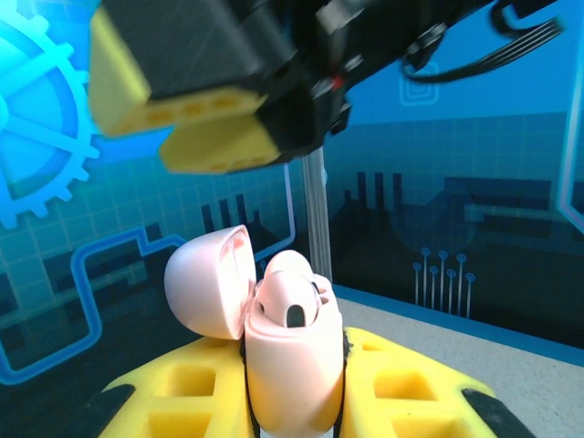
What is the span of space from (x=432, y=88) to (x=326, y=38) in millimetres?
627

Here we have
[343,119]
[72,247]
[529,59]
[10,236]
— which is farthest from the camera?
[529,59]

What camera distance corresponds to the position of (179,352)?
0.072 m

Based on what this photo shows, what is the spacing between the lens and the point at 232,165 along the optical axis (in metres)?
0.196

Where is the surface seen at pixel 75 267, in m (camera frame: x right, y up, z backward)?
(-0.312, -0.071, -0.507)

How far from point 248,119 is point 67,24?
44.7 centimetres

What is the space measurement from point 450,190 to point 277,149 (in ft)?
1.970

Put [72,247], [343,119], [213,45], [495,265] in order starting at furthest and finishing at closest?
[495,265], [72,247], [343,119], [213,45]

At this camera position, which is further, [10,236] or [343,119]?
[10,236]

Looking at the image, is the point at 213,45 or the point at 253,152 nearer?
the point at 213,45

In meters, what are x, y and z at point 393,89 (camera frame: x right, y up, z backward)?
(0.204, 0.258, -0.710)

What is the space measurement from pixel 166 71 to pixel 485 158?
0.663m

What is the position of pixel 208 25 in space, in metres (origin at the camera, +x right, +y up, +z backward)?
(-0.025, 0.058, -0.106)

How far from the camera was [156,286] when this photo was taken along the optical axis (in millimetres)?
609

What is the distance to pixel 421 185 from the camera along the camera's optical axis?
2.402ft

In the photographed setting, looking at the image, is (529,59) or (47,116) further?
(529,59)

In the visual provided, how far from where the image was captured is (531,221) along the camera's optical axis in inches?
24.46

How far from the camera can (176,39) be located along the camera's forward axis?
0.107 metres

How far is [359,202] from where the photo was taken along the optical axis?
83.9 centimetres

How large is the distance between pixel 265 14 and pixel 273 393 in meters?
0.106

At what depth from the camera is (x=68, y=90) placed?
481mm

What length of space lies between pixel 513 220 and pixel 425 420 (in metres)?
0.700

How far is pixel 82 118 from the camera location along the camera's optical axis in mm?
497
